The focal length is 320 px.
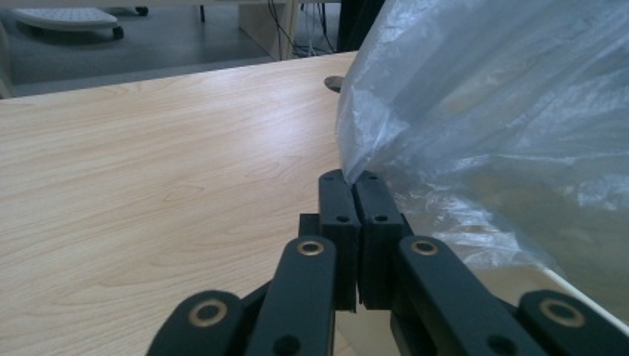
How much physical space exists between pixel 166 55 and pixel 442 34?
1757 millimetres

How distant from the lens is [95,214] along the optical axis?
233 millimetres

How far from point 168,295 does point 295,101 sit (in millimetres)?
260

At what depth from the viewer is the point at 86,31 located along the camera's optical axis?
159.8 cm

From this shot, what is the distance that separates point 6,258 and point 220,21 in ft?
6.819

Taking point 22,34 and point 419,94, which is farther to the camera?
point 22,34

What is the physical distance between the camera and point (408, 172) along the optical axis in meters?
0.110

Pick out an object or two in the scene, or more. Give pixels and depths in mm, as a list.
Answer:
- bag [506,111]: 105 mm

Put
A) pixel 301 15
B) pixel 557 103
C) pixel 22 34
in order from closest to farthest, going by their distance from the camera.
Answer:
1. pixel 557 103
2. pixel 22 34
3. pixel 301 15

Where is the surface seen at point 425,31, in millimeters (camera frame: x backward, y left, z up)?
(-107, -36, 49)

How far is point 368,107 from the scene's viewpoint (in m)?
0.109

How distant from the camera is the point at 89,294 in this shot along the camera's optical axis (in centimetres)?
19.4

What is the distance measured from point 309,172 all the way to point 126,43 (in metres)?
1.726

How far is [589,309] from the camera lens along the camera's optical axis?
54 millimetres

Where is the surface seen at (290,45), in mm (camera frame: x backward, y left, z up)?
(-1596, 129, 661)

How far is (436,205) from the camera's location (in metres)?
0.109

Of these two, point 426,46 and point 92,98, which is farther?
point 92,98

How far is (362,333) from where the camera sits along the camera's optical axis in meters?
0.197
